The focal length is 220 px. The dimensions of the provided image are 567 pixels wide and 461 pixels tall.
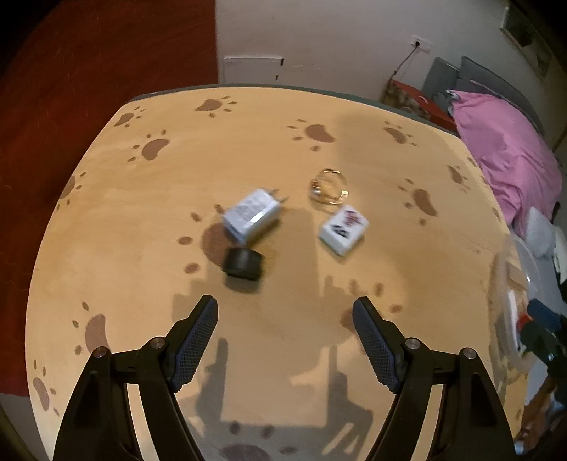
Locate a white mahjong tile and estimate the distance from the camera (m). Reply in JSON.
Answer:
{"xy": [343, 228], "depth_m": 0.183}

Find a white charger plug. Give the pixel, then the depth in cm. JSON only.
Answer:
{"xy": [252, 214], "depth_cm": 17.7}

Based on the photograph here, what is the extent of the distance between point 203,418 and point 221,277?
0.396 feet

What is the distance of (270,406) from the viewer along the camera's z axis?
0.131 m

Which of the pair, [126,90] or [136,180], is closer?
[136,180]

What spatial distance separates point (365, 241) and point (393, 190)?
89mm

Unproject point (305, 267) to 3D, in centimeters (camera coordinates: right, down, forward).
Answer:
(1.9, 2.2, 18.4)

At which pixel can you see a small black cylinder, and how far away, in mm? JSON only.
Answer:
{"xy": [243, 265], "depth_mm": 160}

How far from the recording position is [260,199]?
18.4cm

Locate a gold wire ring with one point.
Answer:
(329, 186)

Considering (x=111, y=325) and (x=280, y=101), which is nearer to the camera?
(x=111, y=325)

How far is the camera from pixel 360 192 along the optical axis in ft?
0.748

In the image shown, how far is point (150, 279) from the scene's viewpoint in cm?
16.3

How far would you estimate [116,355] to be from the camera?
0.207ft

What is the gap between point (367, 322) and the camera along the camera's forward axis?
0.096 m

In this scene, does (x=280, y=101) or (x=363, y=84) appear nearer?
(x=280, y=101)

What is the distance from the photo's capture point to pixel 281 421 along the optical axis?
0.413ft

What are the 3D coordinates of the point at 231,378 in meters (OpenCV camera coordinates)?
(-0.039, 0.104, 0.138)

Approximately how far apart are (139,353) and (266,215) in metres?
0.139

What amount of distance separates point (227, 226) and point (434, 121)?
4.429 ft

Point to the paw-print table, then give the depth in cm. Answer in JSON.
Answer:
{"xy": [284, 149], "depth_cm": 24.5}

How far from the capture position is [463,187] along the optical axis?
0.273 metres
